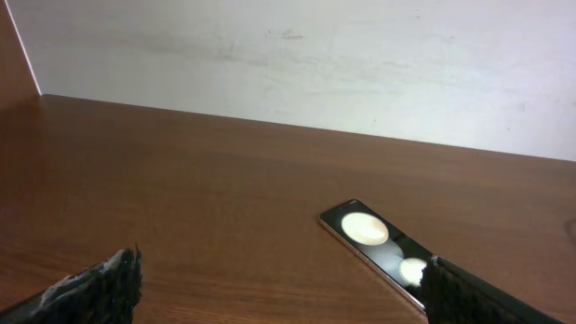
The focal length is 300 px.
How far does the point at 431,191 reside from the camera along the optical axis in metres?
0.464

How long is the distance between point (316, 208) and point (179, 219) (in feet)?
0.568

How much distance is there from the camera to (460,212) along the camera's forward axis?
1.389 feet

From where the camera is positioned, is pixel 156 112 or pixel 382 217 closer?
pixel 382 217

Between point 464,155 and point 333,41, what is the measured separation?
33.7cm

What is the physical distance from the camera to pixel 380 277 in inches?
12.27

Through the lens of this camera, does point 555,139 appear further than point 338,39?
Yes

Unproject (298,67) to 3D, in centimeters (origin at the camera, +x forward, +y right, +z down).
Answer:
(56.8, 1.9, -17.7)

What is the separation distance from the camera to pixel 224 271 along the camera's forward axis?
0.981 feet

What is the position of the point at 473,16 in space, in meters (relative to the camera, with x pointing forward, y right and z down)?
(0.504, 0.310, -0.244)

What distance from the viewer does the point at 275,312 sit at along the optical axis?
267mm

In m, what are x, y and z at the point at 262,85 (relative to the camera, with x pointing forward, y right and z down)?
(0.590, -0.049, -0.149)

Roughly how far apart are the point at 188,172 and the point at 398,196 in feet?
1.018

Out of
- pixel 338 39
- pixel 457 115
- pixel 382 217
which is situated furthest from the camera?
pixel 457 115

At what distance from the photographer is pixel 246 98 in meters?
0.605

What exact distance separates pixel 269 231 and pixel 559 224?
412 mm

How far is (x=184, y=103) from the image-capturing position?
62.1cm

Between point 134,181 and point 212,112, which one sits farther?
point 212,112

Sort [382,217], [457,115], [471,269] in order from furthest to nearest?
[457,115] > [382,217] > [471,269]

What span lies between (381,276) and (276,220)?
0.136 meters

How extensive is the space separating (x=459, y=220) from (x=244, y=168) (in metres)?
0.314

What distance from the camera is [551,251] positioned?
0.371 metres

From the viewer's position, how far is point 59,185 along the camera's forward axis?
38.5 centimetres
